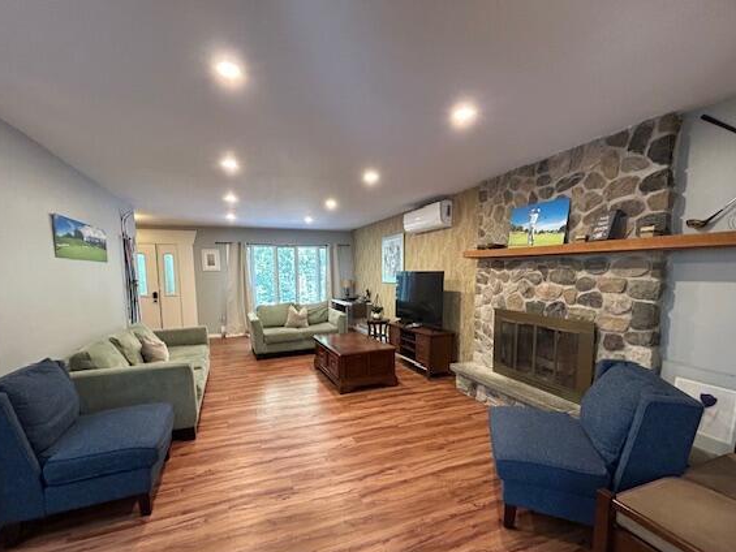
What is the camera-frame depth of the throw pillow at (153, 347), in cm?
333.4
